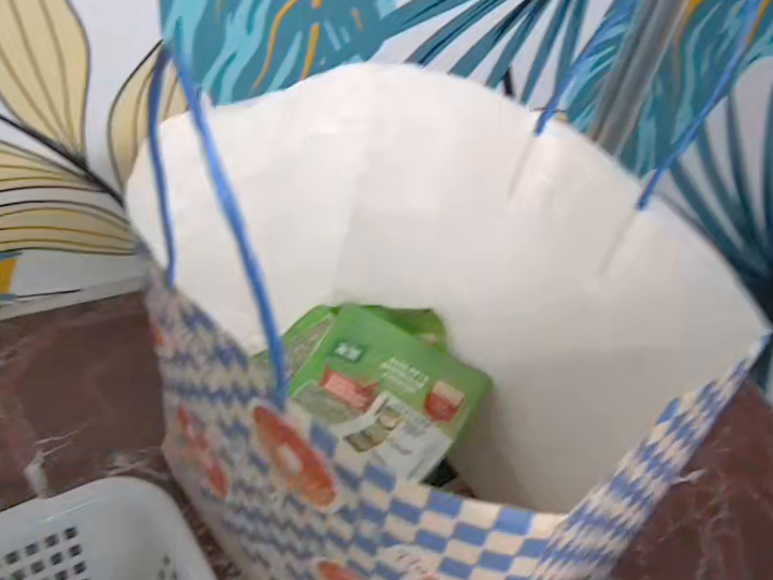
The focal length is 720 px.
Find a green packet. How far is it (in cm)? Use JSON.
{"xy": [375, 378], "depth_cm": 52.8}
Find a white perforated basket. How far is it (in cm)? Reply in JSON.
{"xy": [89, 562], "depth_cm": 42.9}
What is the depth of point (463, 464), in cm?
55.5
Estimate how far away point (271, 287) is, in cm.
51.5
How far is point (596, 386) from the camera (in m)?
0.437
